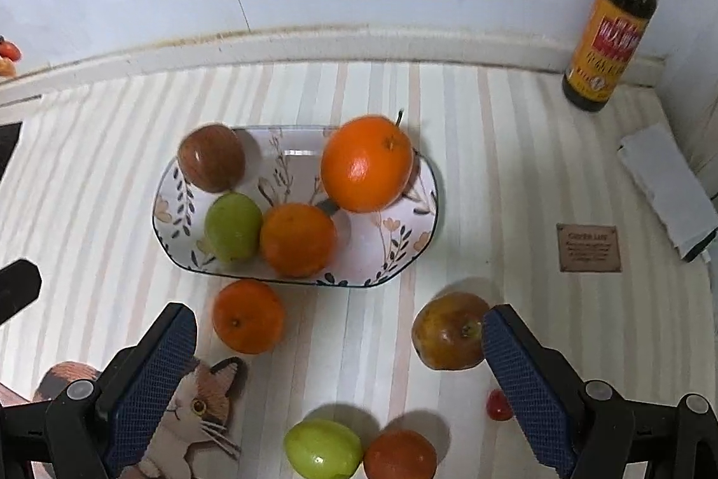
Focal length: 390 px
Comparing the large orange at [366, 168] and the green apple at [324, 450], the physically smaller object is the green apple.
The green apple at [324, 450] is offset from the floral plate at [377, 246], in the camera's directions, by 4 centimetres to the left, 14 centimetres down and 10 centimetres back.
Considering only the image's vertical axis, the way the large orange at [366, 168] lies from the green apple is up.
